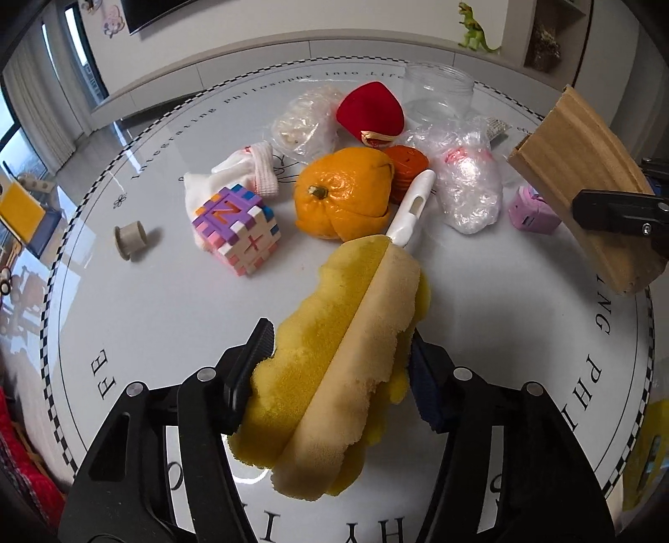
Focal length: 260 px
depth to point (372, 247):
4 inches.
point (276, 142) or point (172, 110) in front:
Point (276, 142).
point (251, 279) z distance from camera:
6 inches.
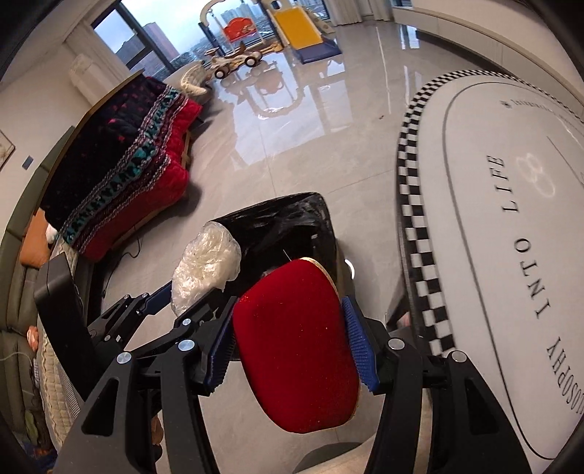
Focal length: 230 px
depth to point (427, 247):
6 inches.
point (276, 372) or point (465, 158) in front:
Point (276, 372).
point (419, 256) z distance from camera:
6 inches.
